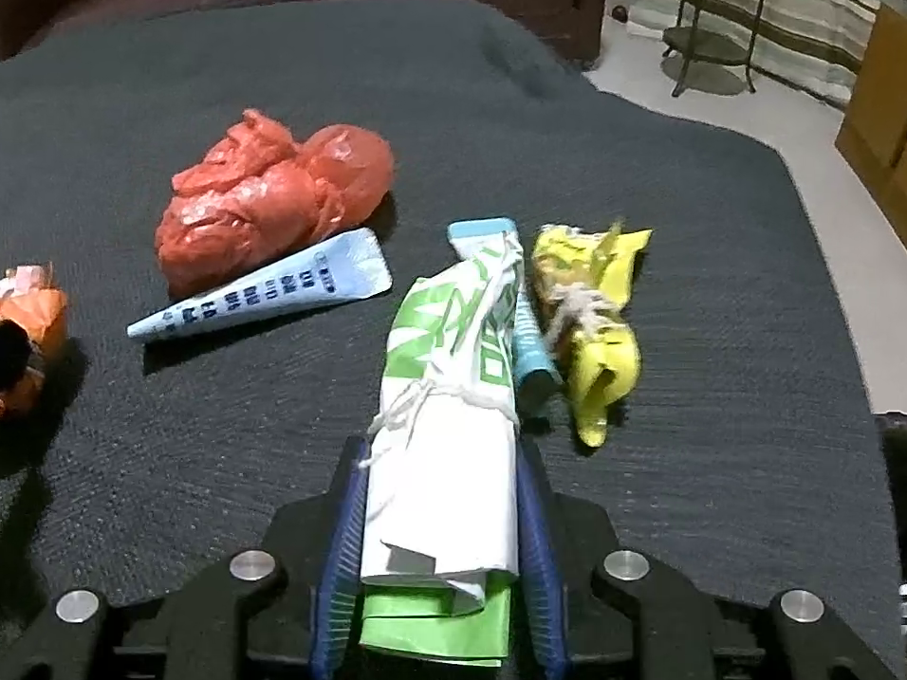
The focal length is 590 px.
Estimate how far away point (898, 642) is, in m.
0.098
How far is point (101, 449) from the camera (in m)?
0.141
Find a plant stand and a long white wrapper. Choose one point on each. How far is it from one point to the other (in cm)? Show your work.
Plant stand: at (703, 47), depth ≈ 149.9 cm
Long white wrapper: at (439, 523), depth ≈ 9.3 cm
Gap across the image ≈ 112.9 cm
Depth gap = 149.9 - 9.3 = 140.6 cm
Total distance = √(gap across the image² + depth gap²) = √(112.9² + 140.6²) = 180.3 cm
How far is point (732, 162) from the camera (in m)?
0.245
